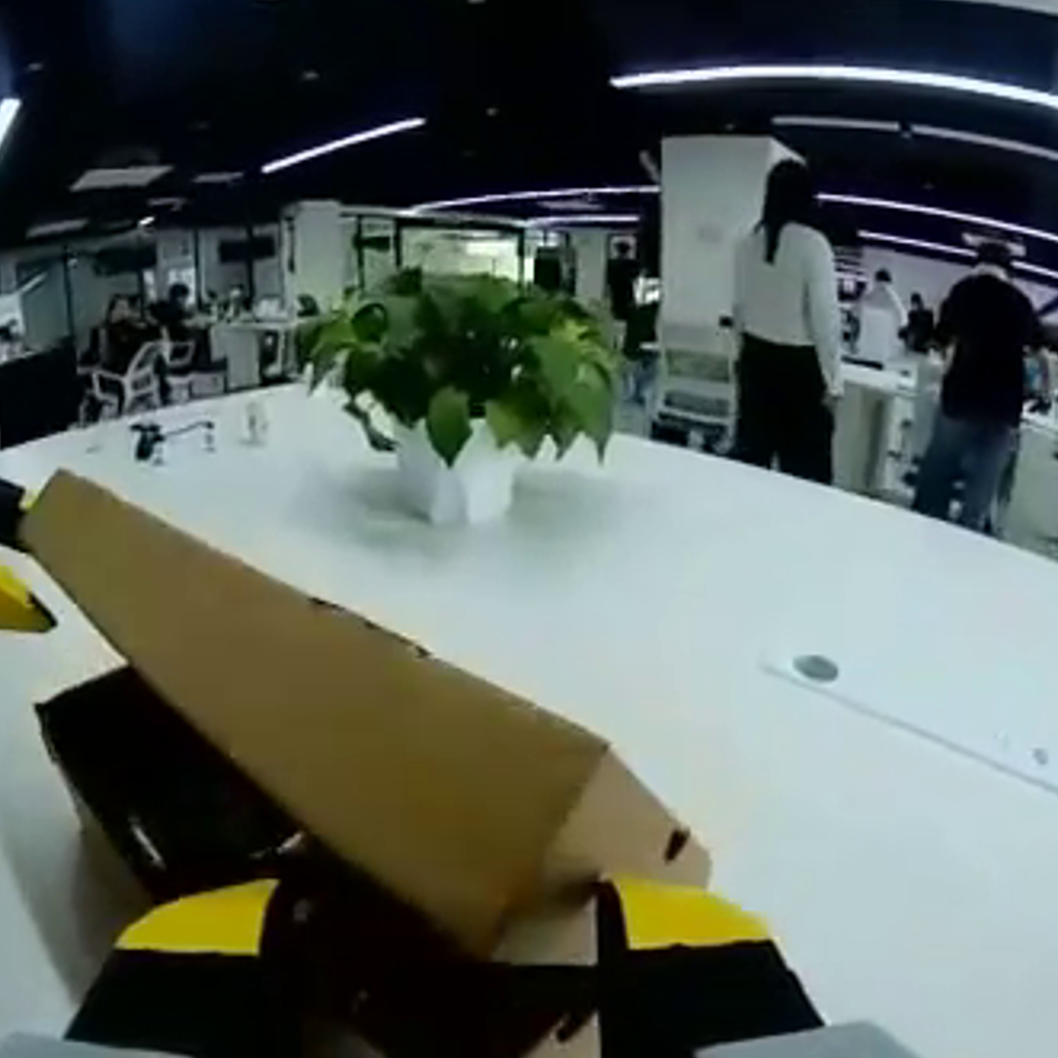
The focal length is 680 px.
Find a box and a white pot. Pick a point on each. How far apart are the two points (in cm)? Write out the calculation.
Box: pixel (266, 739), depth ≈ 13.4 cm
White pot: pixel (474, 490), depth ≈ 77.7 cm
Gap across the image ≈ 17.0 cm
Depth gap = 77.7 - 13.4 = 64.3 cm
Total distance = √(gap across the image² + depth gap²) = √(17.0² + 64.3²) = 66.5 cm
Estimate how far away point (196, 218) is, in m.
5.579
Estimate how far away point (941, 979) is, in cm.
22.1
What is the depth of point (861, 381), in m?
2.519
